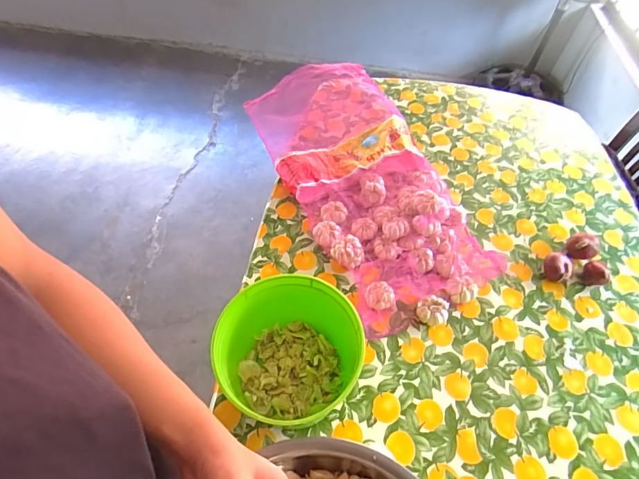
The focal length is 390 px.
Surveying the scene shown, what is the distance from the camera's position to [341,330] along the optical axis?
0.643 meters

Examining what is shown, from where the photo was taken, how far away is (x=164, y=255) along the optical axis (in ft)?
5.350

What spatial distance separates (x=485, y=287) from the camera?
0.777 m

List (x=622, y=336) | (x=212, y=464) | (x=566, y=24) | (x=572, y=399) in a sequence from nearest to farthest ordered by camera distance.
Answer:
1. (x=212, y=464)
2. (x=572, y=399)
3. (x=622, y=336)
4. (x=566, y=24)

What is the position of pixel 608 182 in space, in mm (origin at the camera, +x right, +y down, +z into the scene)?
(723, -143, 972)

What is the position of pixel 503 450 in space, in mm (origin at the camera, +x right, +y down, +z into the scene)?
(291, 334, 615)

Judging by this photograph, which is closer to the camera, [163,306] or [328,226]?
[328,226]

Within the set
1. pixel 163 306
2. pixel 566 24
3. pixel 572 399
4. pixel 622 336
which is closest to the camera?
pixel 572 399

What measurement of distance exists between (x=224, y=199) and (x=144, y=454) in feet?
5.007

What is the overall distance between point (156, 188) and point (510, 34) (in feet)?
6.575

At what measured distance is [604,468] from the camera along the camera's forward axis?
60.4 cm

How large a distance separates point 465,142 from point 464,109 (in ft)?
0.406

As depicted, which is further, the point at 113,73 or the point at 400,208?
the point at 113,73

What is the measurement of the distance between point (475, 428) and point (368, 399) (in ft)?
0.578

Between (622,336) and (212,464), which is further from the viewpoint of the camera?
(622,336)

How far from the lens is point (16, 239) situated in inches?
13.25

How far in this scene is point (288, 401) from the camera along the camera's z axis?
2.053 ft

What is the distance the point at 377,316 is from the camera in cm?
73.6

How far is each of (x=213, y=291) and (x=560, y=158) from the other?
1.252 meters

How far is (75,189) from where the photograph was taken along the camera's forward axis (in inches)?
70.50

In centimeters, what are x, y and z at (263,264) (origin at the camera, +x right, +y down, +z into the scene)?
(-11.7, 5.2, 80.5)

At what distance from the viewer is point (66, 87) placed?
2293 mm

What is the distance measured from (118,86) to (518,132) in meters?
2.196
